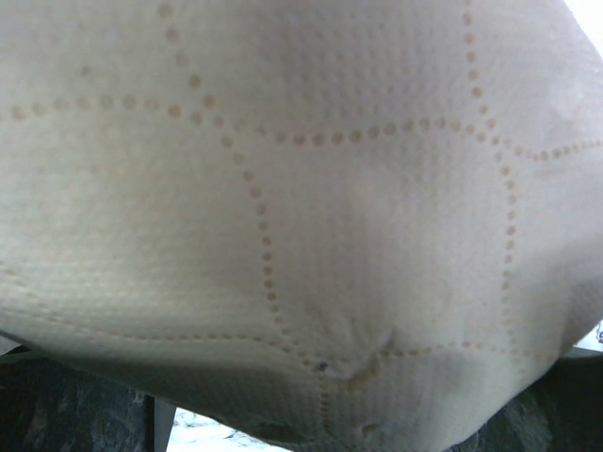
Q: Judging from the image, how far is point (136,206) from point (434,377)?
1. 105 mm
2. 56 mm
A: 2
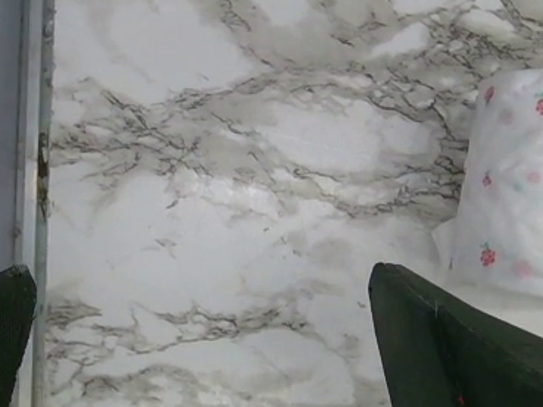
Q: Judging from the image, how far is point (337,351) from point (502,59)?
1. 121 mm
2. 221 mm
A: 2
